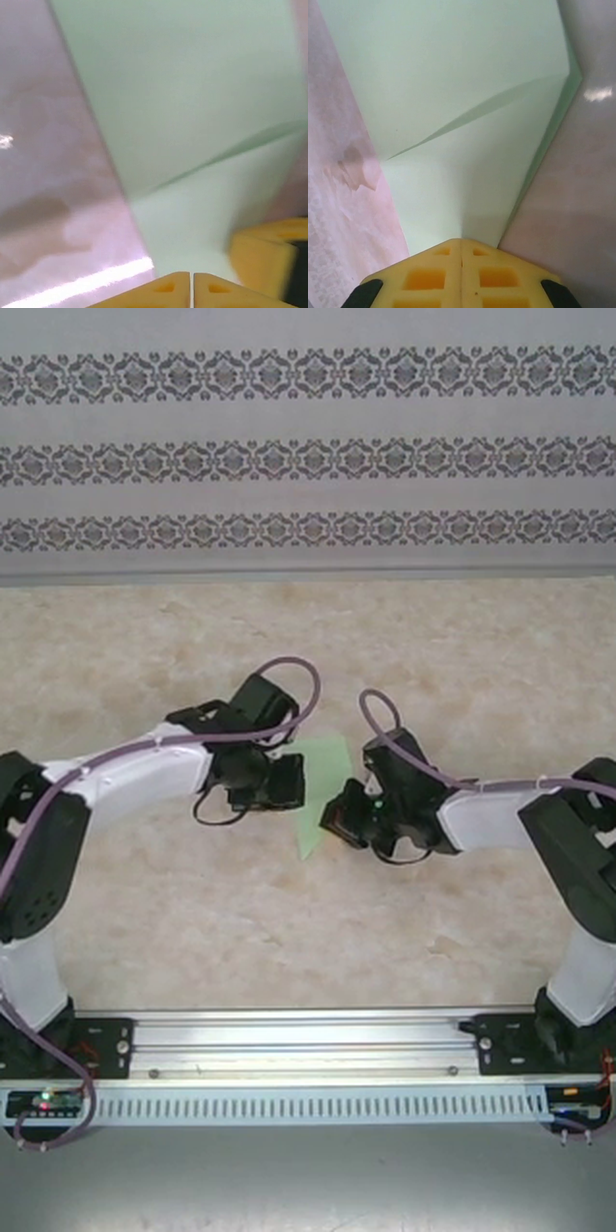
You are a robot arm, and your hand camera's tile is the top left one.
**Question:** Camera distance of the folded paper seen at (187, 85)?
**Answer:** 12.5 cm

**Question:** Point the gripper at the folded paper seen at (187, 85): going by the camera picture, up or down?
**Answer:** up

**Question:** Could you work out how far sideways the hand has to go to line up with the folded paper seen at (187, 85)?
**Answer:** 0.2 cm left

